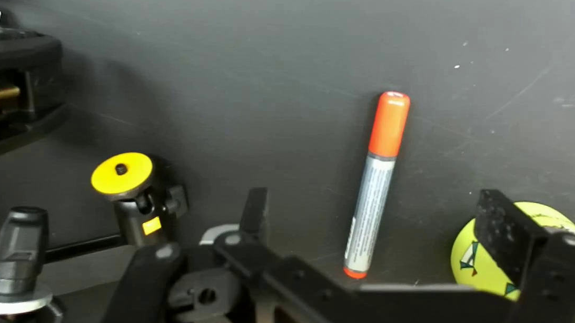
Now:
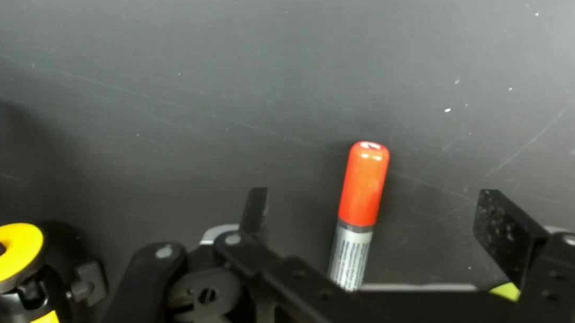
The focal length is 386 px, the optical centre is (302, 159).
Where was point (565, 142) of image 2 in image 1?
[550, 92]
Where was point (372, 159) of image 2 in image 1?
[396, 104]
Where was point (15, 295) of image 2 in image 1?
[133, 203]
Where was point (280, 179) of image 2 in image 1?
[324, 122]
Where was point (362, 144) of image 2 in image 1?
[388, 94]
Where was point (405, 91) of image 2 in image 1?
[423, 51]
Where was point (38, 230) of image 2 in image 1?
[149, 158]
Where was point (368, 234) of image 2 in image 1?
[391, 163]
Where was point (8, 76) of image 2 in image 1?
[119, 41]
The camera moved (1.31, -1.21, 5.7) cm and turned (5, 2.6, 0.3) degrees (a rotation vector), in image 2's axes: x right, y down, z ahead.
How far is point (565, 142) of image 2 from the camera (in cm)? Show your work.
Same point in image 1: (550, 92)
Lens distortion: small
Without the rotation = (550, 92) rotated by (-5, -2.6, -0.3) degrees = (523, 126)
Disparity in x = 523 - 565 = -42 px
Pixels from centre = 523 - 302 = 221 px
Depth = (focal length * move right - pixels from centre * move ahead) / disparity = (386 * 1.31 - 221 * 5.7) / (-42) = (505.66 - 1259.7) / (-42) = -754.04 / (-42) = 18.0 cm
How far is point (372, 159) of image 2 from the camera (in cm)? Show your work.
Same point in image 1: (396, 104)
Lens distortion: small
Without the rotation = (396, 104) rotated by (-5, -2.6, -0.3) degrees = (377, 138)
Disparity in y = 138 - 159 = -21 px
Pixels from centre = 138 - 159 = -21 px
Depth = (focal length * move down - pixels from centre * move ahead) / disparity = (386 * (-1.21) - (-21) * 5.7) / (-21) = (-467.06 - (-119.7)) / (-21) = -347.36 / (-21) = 16.5 cm
